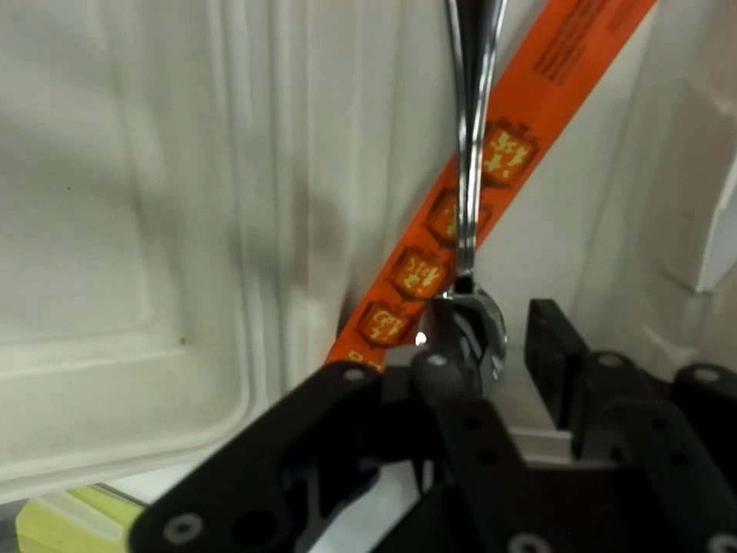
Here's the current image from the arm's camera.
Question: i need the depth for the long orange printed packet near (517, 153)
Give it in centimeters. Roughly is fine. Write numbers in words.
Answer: seventeen centimetres

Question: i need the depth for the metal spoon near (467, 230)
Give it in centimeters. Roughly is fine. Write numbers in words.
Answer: eighteen centimetres

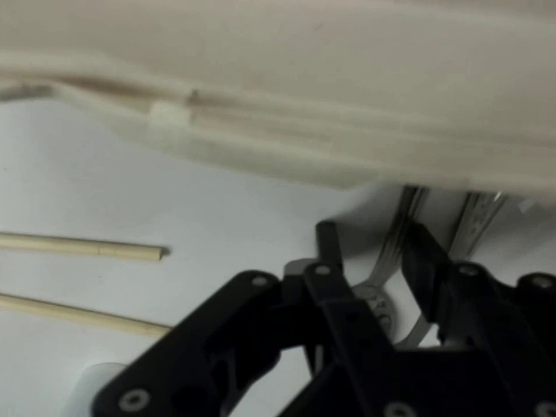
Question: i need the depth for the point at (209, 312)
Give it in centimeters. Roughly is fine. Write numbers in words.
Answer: eleven centimetres

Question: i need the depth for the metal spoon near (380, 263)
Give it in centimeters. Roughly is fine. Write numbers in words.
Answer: eighteen centimetres

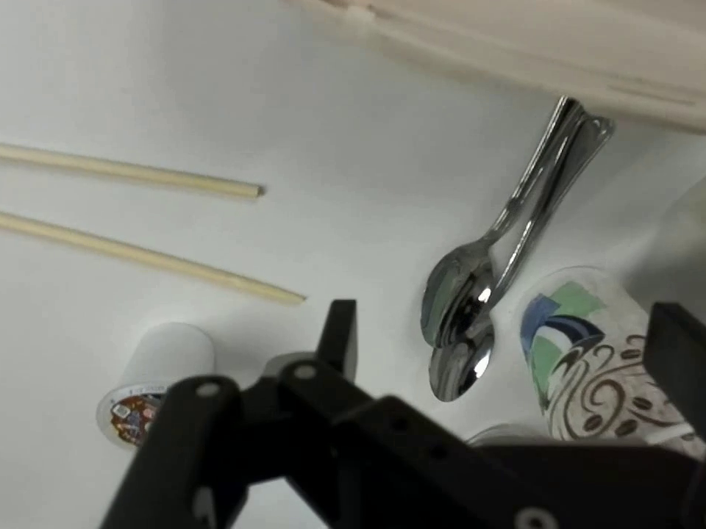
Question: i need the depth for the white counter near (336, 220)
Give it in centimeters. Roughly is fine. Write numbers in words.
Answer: twenty-five centimetres

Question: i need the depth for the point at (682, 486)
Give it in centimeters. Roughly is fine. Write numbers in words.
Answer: eight centimetres

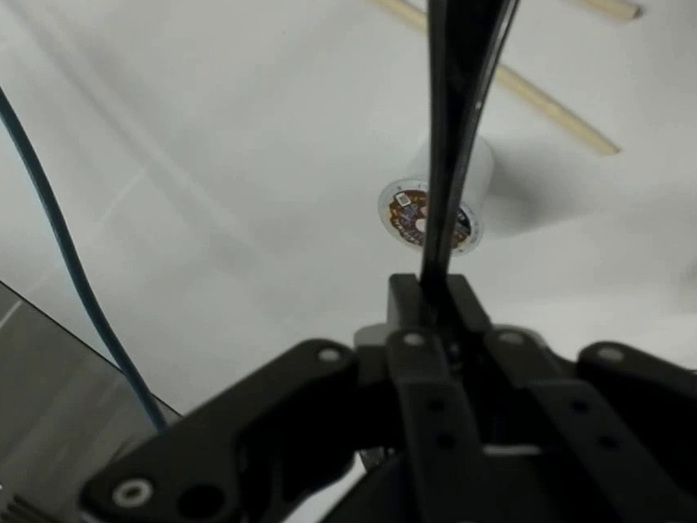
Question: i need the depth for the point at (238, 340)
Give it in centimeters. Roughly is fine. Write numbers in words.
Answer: sixty centimetres

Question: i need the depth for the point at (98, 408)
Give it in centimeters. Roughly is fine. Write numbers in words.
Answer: one hundred sixty-nine centimetres

